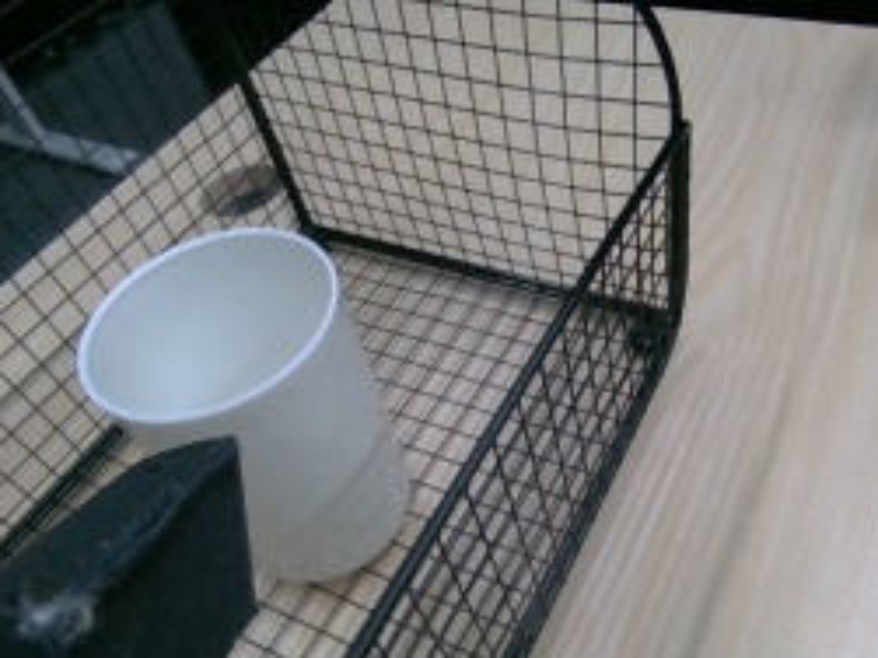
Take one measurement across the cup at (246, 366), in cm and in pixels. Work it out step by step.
Physical size ≈ 11.6 cm
Endpoints: (147, 261), (397, 526)
Size in pixels = √((397 - 147)² + (526 - 261)²) = 364 px
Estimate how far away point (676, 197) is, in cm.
26.8
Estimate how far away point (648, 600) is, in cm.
25.5
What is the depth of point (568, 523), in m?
0.268
